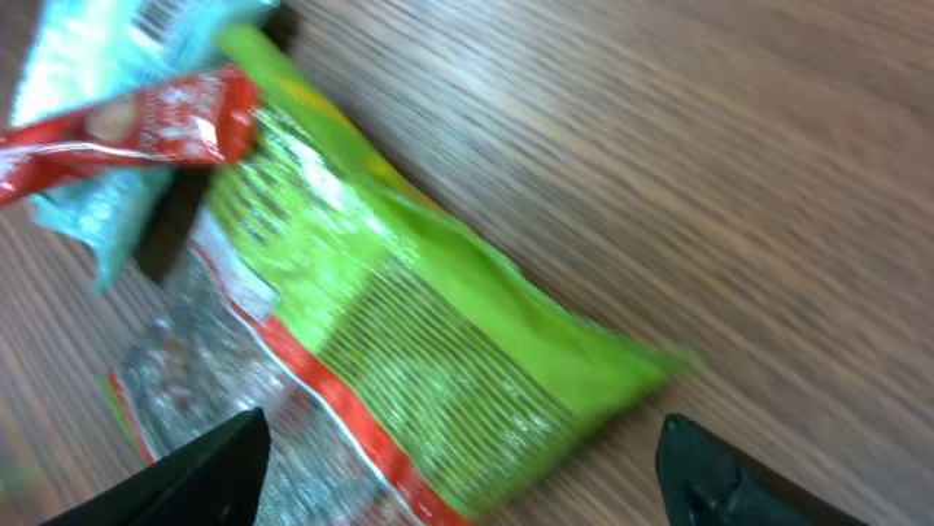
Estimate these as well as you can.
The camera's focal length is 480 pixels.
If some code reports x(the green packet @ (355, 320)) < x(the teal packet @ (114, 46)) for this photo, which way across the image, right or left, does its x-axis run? Left
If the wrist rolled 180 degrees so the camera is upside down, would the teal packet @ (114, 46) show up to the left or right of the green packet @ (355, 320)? Right
